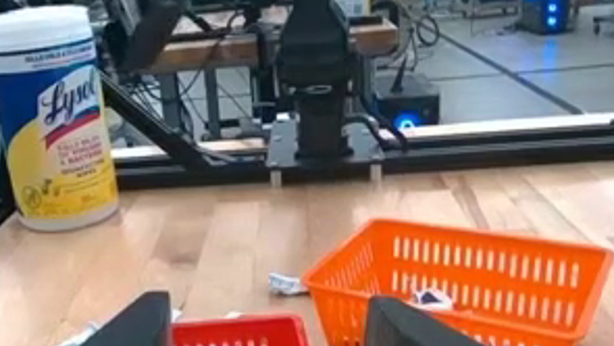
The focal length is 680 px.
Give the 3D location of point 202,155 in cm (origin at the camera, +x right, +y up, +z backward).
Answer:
(-12.8, 2.1, -81.3)

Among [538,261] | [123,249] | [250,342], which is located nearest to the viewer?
[250,342]

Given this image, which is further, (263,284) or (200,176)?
(200,176)

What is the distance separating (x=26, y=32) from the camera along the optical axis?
0.622 m

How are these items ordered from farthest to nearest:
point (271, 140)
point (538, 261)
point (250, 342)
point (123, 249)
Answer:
point (271, 140) > point (123, 249) > point (538, 261) > point (250, 342)

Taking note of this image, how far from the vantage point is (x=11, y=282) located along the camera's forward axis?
0.578 m

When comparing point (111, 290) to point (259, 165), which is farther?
point (259, 165)

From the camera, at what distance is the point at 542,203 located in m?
0.706

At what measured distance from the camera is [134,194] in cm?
79.5

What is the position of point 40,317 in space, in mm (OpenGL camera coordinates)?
(-215, -116, -512)

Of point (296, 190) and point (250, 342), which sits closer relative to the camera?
point (250, 342)

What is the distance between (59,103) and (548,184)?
51.7 centimetres

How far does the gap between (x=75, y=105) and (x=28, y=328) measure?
24.8cm

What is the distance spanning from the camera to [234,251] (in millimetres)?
626

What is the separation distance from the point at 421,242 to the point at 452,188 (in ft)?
0.897

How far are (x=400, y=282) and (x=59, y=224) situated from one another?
1.219 feet

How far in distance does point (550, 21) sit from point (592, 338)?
4.509 meters

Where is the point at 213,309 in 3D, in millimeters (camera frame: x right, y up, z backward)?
(-74, -107, -516)

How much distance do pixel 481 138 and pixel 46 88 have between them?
533 millimetres

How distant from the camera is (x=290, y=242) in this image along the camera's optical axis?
25.06 inches

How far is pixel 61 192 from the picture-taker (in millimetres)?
669

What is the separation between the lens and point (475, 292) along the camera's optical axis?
19.06 inches

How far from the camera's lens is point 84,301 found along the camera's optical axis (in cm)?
53.8
